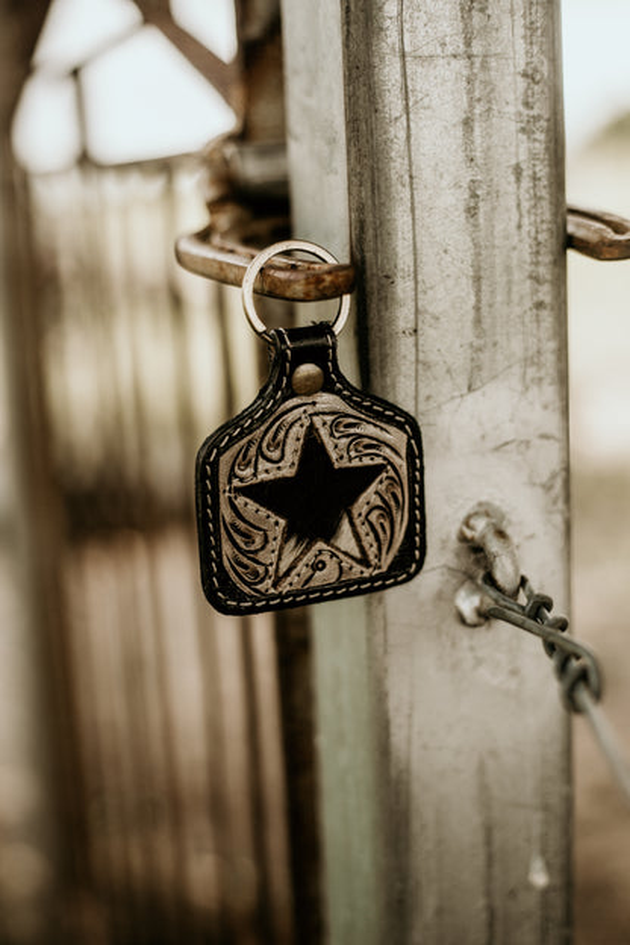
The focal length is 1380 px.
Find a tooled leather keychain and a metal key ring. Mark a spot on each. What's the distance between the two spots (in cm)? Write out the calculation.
Tooled leather keychain: at (306, 479), depth ≈ 40.1 cm
Metal key ring: at (261, 264), depth ≈ 39.7 cm
Difference in the image plane ≈ 6.3 cm
Depth difference = 40.1 − 39.7 = 0.4 cm
Total distance = √(difference in the image plane² + depth difference²) = √(6.3² + 0.4²) = 6.3 cm
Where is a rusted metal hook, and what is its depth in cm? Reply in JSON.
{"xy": [271, 274], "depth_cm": 39.2}
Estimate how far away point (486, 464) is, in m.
0.429
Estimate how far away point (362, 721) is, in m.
0.446
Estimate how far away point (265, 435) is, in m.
0.394
